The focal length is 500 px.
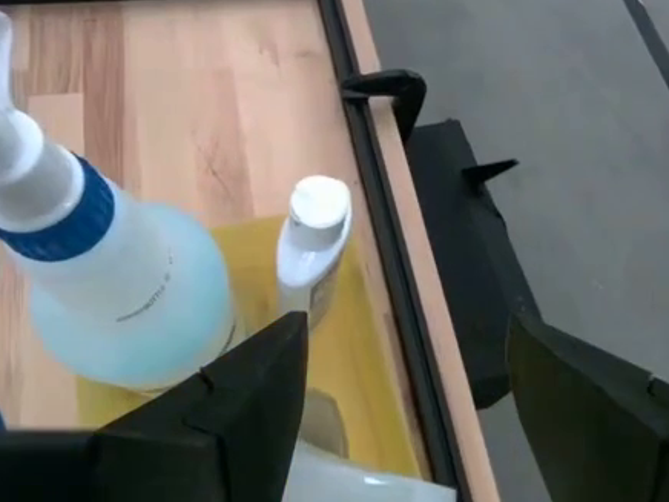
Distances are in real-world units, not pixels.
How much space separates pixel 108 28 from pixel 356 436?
0.425 metres

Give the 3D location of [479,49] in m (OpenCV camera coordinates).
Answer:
(0.464, -0.642, 1.567)

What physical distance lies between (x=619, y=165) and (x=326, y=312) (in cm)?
142.8

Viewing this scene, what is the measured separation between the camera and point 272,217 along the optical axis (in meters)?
0.414

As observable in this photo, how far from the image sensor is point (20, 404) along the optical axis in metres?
0.353

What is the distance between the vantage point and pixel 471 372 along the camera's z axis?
722 millimetres

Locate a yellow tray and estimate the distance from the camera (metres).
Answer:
[378,352], 0.386 metres

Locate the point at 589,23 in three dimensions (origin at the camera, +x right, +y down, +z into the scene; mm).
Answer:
(884, -786, 1669)

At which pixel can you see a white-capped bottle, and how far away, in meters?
(313, 246), 0.239 meters

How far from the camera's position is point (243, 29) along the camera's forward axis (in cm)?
49.1

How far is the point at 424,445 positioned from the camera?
36.2 cm

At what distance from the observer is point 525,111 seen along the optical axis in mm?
1500

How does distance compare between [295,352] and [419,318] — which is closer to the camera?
[295,352]

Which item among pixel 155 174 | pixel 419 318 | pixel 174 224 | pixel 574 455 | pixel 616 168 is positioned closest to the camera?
pixel 574 455

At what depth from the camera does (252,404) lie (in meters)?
0.069

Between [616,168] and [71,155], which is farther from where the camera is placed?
[616,168]

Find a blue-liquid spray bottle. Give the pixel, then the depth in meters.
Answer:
(102, 283), 0.175 meters

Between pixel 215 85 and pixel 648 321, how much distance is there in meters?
1.302

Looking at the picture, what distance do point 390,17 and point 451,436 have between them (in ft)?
4.937

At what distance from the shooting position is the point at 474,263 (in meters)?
0.781
